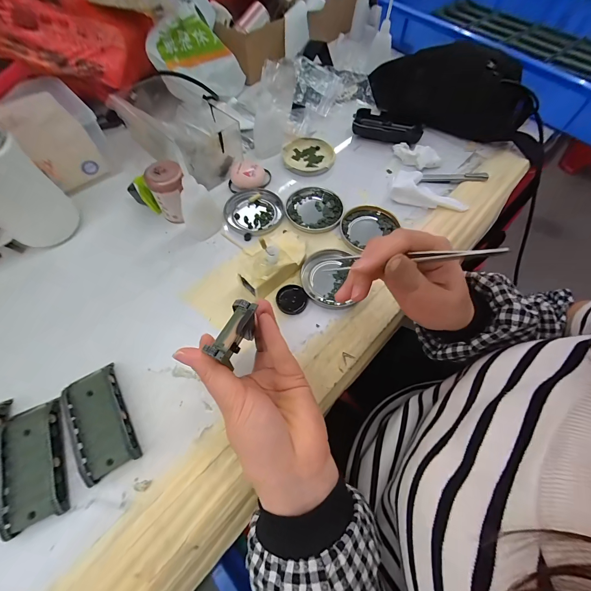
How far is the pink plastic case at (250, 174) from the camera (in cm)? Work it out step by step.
Opposite edges: (229, 174), (266, 174)
True span ≈ 5.2 cm
Apparent span = 266 - 229 = 37 px
Focal length ≈ 290 px
Depth = focal length * true span / apparent span = 290 * 5.2 / 37 = 40.8 cm
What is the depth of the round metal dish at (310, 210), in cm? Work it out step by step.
Opposite edges: (285, 210), (343, 210)
True span ≈ 8.0 cm
Apparent span = 343 - 285 = 58 px
Depth = focal length * true span / apparent span = 290 * 8.0 / 58 = 40.0 cm
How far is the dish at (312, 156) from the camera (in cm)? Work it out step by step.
Opposite edges: (281, 156), (336, 156)
True span ≈ 8.6 cm
Apparent span = 336 - 281 = 55 px
Depth = focal length * true span / apparent span = 290 * 8.6 / 55 = 45.3 cm
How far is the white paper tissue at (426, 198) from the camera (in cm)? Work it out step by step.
Opposite edges: (389, 194), (468, 206)
True span ≈ 11.2 cm
Apparent span = sqrt((468 - 389)^2 + (206 - 194)^2) = 80 px
Depth = focal length * true span / apparent span = 290 * 11.2 / 80 = 40.6 cm
